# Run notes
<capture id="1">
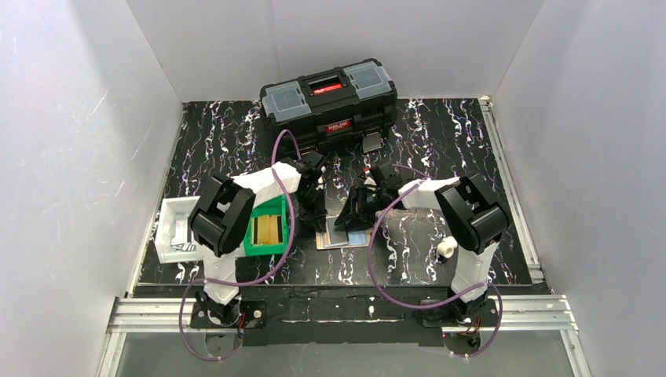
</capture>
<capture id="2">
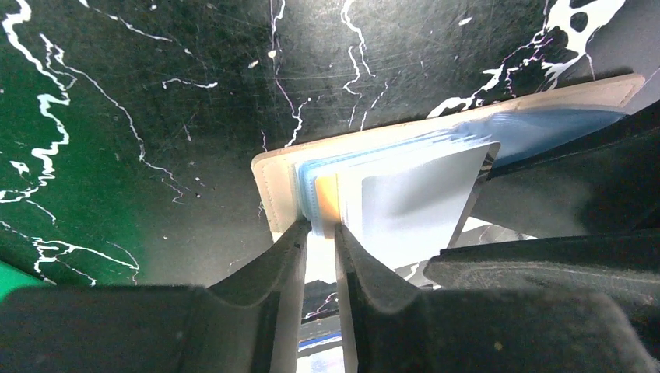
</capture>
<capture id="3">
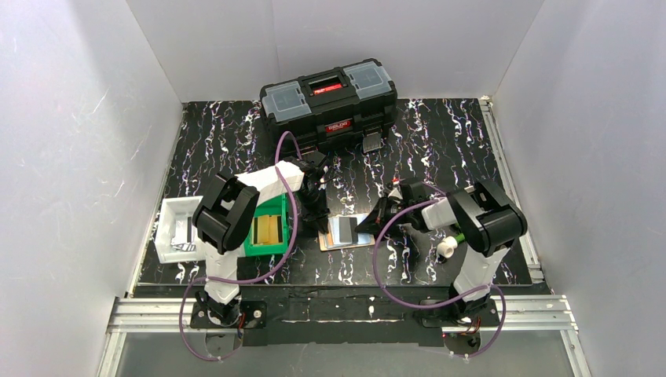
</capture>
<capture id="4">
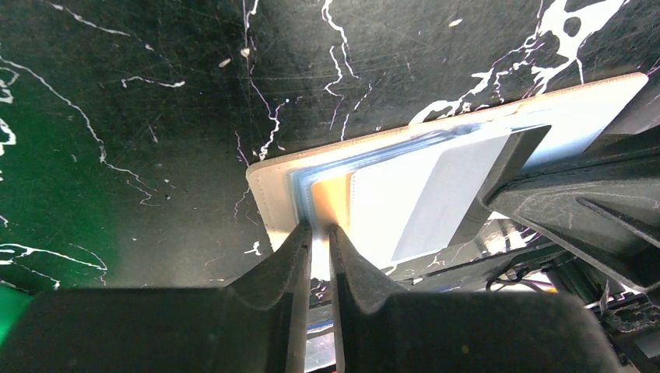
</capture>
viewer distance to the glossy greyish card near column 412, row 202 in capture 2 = 0.146 meters
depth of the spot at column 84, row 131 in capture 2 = 0.087 meters
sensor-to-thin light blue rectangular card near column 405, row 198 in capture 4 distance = 0.147 meters
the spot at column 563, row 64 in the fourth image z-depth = 0.114 meters
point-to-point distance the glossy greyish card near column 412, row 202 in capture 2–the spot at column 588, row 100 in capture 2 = 0.083 meters
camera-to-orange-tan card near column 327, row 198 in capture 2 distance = 0.131 meters
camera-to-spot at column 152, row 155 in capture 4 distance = 0.094 meters
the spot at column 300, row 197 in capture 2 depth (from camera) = 0.129 meters
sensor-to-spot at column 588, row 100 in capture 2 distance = 0.138 meters
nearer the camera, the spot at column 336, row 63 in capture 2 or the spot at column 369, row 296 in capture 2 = the spot at column 369, row 296 in capture 2
